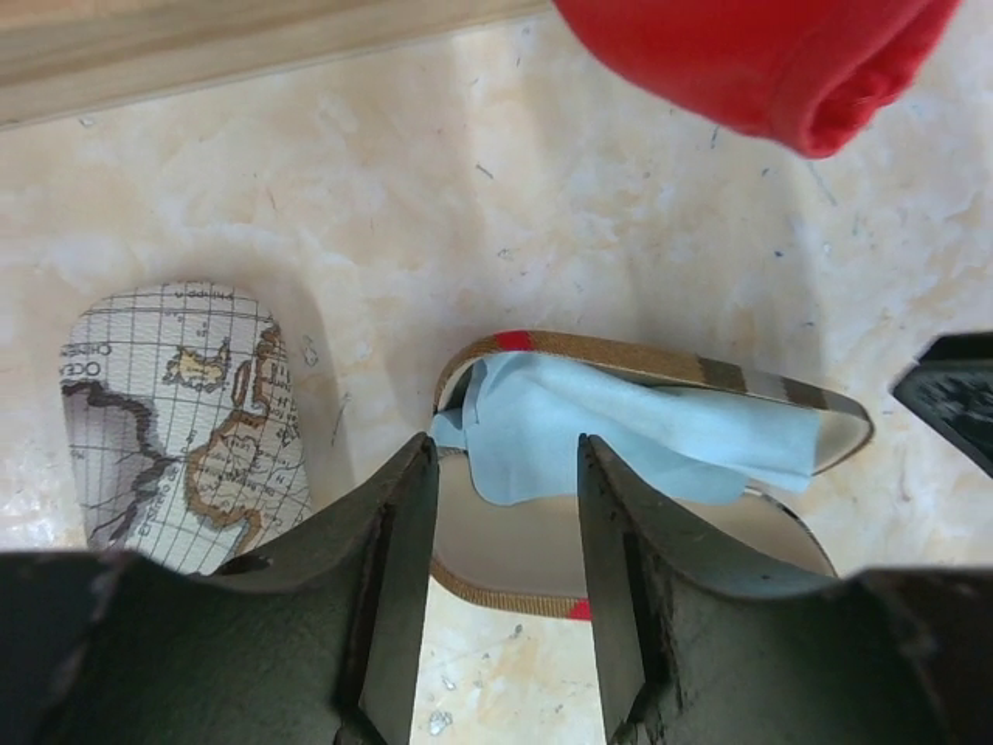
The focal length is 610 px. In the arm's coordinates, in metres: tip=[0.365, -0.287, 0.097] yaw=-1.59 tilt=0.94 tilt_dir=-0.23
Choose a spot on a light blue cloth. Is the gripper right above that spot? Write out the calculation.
Light blue cloth: at (694, 443)
Where the gripper would land: (464, 436)
Gap right in the image ≈ 0.077 m
Gap up in the image ≈ -0.003 m
Image right, in the arm's axes = (cos(yaw), sin(yaw)) = (cos(-1.59), sin(-1.59)) = (-0.019, -1.000)
Image up, in the arm's axes = (-sin(yaw), cos(yaw)) = (1.000, -0.019)
Move = gap right × image right + gap up × image up = 0.077 × (-0.019, -1.000) + (-0.003) × (1.000, -0.019) = (-0.004, -0.077) m
New position = tip + move = (0.365, -0.287) + (-0.004, -0.077) = (0.361, -0.364) m
Distance to move = √((-0.004)² + (-0.077)²) = 0.077 m
Lined up (within 0.02 m)? 0.077 ≥ 0.02, so no
